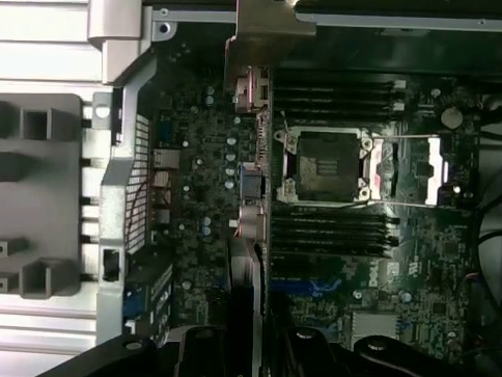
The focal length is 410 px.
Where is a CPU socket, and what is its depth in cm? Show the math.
Pixel: (325, 158)
Opposite edges: (283, 167), (369, 164)
Size in pixels = sqrt((369 - 283)^2 + (167 - 164)^2) = 86 px
Real size: about 8.0 cm
Depth = focal length * real size / size in pixels = 410 * 8.0 / 86 = 38.1 cm
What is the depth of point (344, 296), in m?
0.39
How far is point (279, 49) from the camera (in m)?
0.13
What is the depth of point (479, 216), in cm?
37.7
